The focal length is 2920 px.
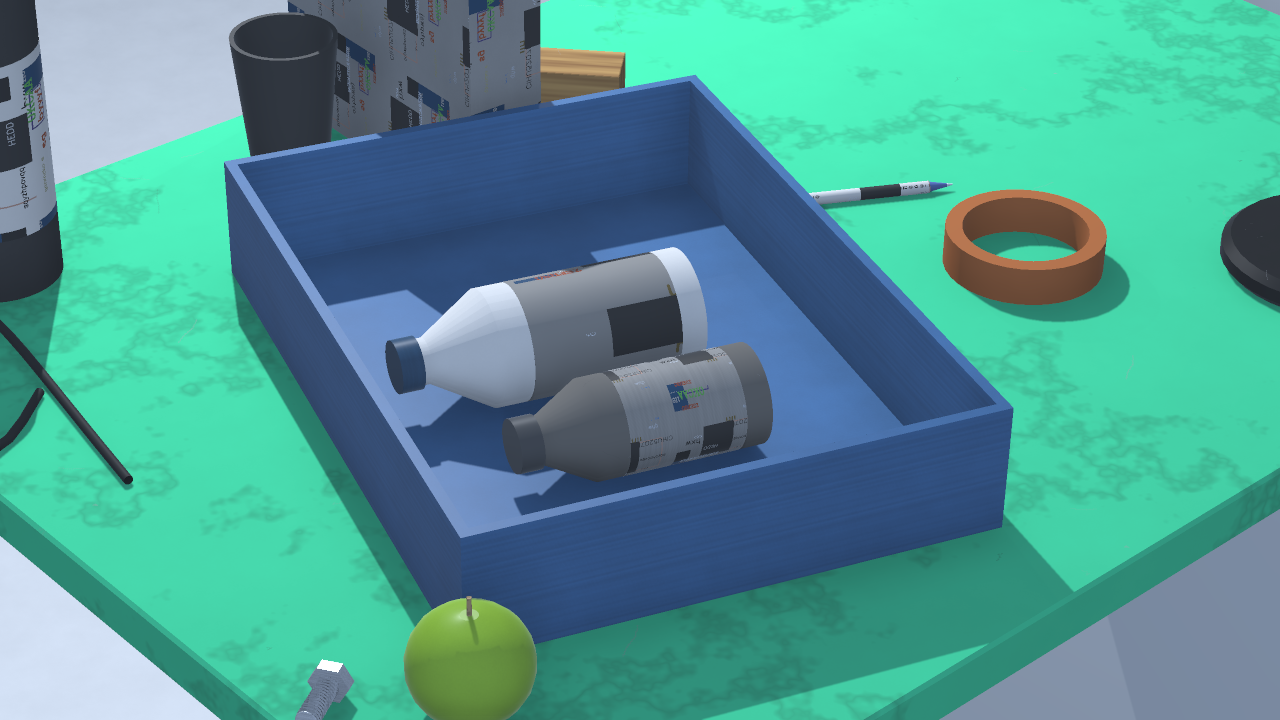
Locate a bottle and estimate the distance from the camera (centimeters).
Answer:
(556, 329), 158.3 centimeters

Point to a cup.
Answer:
(285,79)

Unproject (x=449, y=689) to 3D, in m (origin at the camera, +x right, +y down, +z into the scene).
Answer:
(-0.088, 0.153, 1.354)

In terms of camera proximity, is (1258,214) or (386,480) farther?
(1258,214)

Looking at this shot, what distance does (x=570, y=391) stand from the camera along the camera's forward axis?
5.037ft

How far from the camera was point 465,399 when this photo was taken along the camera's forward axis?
162.2cm

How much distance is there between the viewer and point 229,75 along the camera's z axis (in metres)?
3.80

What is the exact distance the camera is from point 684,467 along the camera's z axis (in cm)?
156.9

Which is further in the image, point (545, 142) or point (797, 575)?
point (545, 142)

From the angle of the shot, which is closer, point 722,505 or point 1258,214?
point 722,505

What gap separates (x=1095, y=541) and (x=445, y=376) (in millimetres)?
358

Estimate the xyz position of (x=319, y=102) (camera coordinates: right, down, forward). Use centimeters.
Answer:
(-19.6, -15.8, 178.9)

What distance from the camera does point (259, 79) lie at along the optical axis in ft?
5.81

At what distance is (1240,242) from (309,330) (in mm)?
565

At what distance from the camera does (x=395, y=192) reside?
5.739ft

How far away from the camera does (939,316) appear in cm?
170.8

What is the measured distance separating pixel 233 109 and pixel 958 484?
92.74 inches

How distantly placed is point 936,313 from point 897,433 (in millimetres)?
253

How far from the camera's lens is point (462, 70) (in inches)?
68.63
